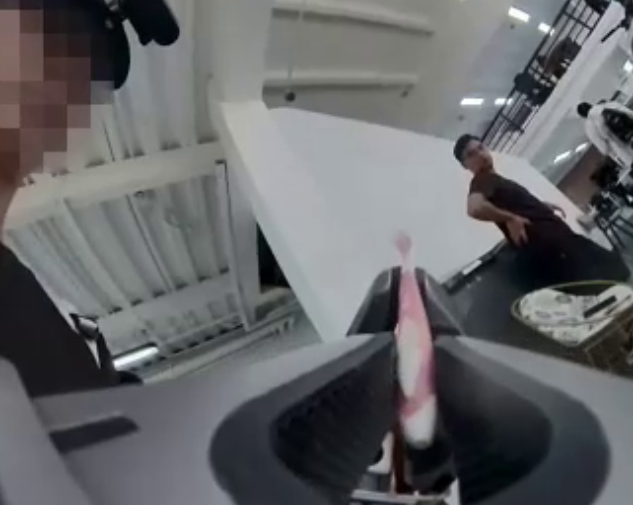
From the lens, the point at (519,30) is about 4.52 m away.
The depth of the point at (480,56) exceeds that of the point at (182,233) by 2.88 m.
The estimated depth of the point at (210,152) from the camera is 1.92 m.
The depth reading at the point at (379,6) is 4.67 m.
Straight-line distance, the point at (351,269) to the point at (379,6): 6.15 m.
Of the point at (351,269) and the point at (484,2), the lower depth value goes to the point at (351,269).
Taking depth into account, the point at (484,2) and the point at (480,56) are 1.34 m apart.
